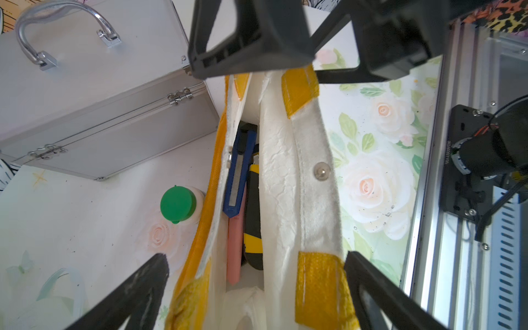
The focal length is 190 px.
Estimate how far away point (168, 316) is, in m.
0.104
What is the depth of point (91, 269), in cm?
30.6
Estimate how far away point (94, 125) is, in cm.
23.4
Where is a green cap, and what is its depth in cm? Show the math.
Position in the image: (179, 204)
Edges: (163, 195), (193, 213)
Apparent size = √((193 - 163)² + (213 - 195)²) = 35 px
Physical size ≈ 4.2 cm
Depth = focal length · physical size / apparent size = 190 · 4.2 / 35 = 22.8 cm
